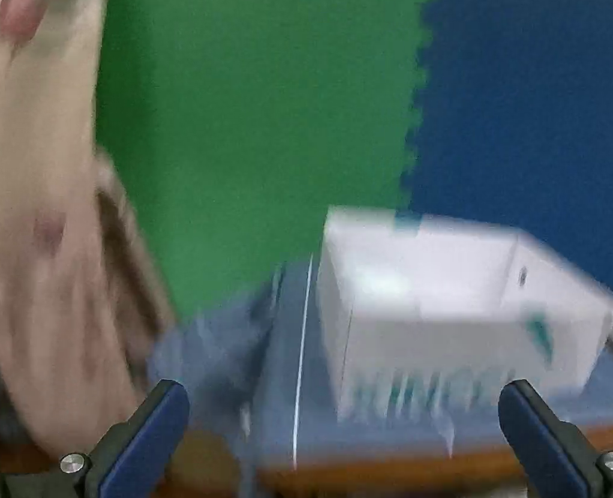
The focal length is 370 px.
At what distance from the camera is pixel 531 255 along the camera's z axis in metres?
0.45

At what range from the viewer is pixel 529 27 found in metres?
0.45

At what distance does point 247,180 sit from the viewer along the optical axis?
0.64m

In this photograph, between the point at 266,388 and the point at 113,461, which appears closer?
the point at 113,461

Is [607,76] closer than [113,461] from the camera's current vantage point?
No

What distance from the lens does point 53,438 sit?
18.77 inches

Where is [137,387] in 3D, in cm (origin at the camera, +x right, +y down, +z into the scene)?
(-30.4, 23.6, 57.3)

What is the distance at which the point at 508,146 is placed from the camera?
0.54 m

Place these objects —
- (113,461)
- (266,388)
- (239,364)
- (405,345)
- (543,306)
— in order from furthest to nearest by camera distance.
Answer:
(239,364)
(543,306)
(266,388)
(405,345)
(113,461)

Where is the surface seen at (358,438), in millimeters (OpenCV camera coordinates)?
(39, 149, 263)

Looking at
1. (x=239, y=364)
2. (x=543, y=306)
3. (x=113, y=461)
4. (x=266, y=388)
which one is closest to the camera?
(x=113, y=461)

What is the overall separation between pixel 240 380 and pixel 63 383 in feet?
1.03

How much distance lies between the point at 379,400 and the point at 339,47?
0.52m

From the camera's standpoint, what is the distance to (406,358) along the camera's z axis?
25.2 cm

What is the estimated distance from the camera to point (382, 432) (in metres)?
0.27

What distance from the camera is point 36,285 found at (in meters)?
0.48

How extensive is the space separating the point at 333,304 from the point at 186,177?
0.45m

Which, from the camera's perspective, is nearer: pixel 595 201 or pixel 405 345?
pixel 405 345

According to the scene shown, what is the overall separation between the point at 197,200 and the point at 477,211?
1.652ft

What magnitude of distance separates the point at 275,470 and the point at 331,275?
0.19m

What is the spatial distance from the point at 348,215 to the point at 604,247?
0.53 metres

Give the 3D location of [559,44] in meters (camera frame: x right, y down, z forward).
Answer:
(0.413, -0.362, 0.445)

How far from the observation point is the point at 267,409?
295 millimetres
